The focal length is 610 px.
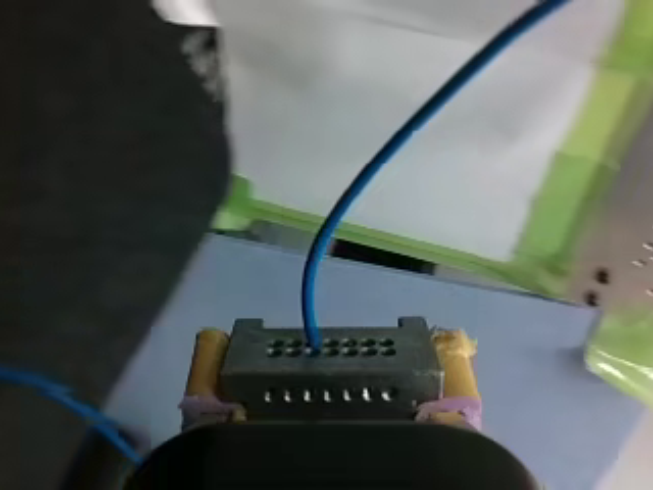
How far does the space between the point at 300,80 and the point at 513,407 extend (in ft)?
1.32

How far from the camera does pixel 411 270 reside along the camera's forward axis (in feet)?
1.88

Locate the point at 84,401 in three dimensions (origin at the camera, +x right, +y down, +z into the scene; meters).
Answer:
(-0.153, 0.099, 0.386)

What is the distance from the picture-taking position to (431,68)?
42.2cm

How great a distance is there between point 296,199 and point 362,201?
0.208ft

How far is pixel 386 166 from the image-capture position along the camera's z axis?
494mm

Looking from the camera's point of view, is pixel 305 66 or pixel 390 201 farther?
pixel 390 201

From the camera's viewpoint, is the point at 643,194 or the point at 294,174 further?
the point at 294,174

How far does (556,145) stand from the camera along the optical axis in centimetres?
43.1

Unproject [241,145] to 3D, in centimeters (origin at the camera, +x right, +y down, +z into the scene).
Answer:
(-7.4, -8.7, 54.0)

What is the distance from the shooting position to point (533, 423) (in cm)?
65.5

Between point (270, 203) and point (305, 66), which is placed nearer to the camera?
point (305, 66)

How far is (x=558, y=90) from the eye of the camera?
1.316 ft

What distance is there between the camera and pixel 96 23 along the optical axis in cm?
41.3

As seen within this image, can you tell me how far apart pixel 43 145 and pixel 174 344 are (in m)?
0.37

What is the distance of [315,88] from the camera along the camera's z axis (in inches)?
18.59

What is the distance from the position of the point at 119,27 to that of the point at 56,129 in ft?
0.32
